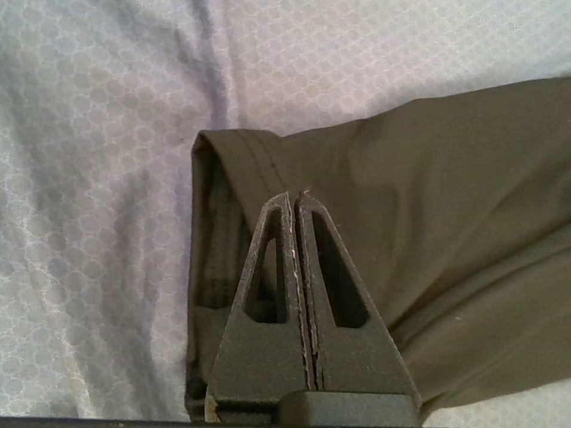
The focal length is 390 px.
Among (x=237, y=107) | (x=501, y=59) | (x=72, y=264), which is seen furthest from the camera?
(x=501, y=59)

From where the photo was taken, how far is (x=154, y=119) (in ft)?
0.542

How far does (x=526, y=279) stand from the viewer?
196mm

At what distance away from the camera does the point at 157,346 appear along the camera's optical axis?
166 mm

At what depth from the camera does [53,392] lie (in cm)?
15.4

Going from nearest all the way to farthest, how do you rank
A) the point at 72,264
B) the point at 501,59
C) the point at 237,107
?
the point at 72,264
the point at 237,107
the point at 501,59

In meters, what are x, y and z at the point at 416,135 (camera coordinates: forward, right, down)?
(0.193, 0.063, -0.038)

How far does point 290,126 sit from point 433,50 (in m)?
0.096

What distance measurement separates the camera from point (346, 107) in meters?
0.200

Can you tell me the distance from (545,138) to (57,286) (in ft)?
0.782

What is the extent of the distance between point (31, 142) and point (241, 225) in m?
0.082

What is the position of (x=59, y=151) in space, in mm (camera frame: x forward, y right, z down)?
(139, -85, -23)

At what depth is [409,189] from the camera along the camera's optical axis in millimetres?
191

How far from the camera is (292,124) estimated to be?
0.191m

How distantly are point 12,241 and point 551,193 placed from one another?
0.261 m

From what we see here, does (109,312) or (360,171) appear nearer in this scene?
(109,312)

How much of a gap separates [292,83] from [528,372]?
8.07 inches

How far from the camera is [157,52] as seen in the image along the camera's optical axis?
0.167 m

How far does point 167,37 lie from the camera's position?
0.551 ft

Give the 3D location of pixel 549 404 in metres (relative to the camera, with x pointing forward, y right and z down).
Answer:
(0.245, 0.161, 0.117)

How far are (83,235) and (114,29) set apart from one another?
0.092 m

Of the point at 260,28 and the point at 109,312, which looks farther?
the point at 260,28

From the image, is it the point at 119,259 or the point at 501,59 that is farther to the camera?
the point at 501,59
